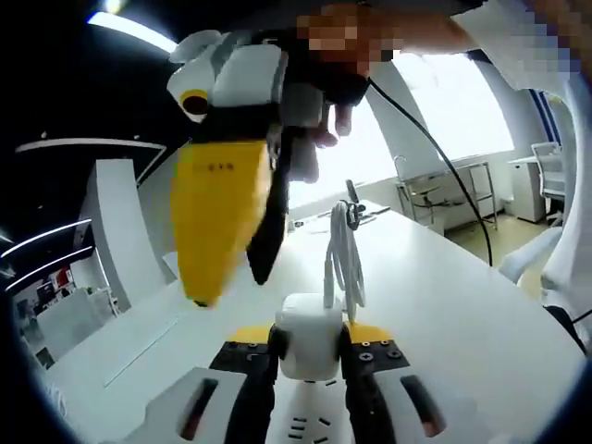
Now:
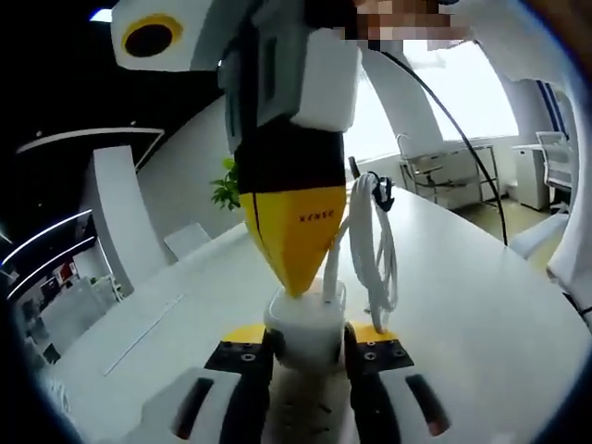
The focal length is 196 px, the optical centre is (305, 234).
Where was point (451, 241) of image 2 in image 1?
[443, 265]
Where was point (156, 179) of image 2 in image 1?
[157, 195]
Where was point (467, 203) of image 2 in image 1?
[464, 221]
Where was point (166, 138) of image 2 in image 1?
[168, 155]
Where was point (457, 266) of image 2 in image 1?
[447, 289]
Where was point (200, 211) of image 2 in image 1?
hidden
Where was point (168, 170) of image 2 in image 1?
[169, 188]
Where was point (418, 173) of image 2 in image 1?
[415, 194]
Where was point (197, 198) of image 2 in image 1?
hidden
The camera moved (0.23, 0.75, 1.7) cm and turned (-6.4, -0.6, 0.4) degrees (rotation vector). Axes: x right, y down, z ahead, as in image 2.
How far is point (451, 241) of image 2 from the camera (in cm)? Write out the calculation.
Match in image 1: (443, 265)
Lens distortion: too large to triangulate
Depth ~ 20.7 cm
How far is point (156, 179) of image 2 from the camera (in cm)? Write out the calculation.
Match in image 1: (157, 195)
Lens distortion: too large to triangulate
Depth ~ 253.7 cm
